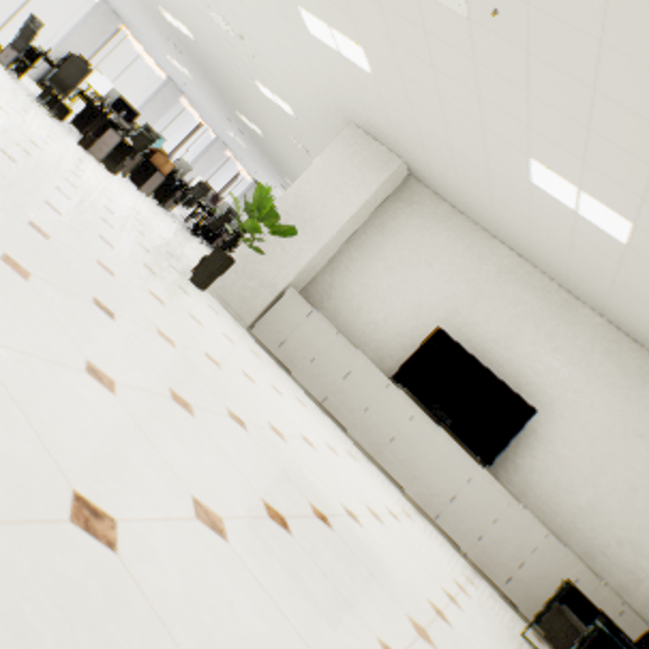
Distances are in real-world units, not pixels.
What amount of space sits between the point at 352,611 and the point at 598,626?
316cm

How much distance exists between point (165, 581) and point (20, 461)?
0.52m

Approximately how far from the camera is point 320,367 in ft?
27.4

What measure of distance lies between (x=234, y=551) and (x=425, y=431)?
18.0 feet

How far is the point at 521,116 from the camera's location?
206 inches

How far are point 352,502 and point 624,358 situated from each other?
4345 mm

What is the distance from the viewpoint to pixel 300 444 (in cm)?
535

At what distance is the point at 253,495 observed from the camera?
330cm

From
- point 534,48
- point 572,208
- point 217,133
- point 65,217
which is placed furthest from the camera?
point 217,133

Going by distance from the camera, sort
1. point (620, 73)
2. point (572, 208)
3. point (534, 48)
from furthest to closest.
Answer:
point (572, 208) → point (534, 48) → point (620, 73)

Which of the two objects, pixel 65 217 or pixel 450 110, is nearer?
pixel 65 217

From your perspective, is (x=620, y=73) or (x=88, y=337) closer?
(x=88, y=337)

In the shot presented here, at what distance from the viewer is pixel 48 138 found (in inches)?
349

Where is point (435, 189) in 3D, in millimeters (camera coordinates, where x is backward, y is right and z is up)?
(-8809, 1446, 1797)

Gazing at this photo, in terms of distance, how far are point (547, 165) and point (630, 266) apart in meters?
1.29

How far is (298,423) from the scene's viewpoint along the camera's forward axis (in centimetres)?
610

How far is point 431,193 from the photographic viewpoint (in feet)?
29.6

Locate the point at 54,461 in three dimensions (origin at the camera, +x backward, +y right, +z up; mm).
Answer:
(-2002, -767, -373)

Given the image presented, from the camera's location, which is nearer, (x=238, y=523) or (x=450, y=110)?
(x=238, y=523)

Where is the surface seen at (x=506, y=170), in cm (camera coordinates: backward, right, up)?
(-641, 173, 149)

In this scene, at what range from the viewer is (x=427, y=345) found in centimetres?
831

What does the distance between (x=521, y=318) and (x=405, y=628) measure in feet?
17.7

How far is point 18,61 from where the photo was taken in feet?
42.8
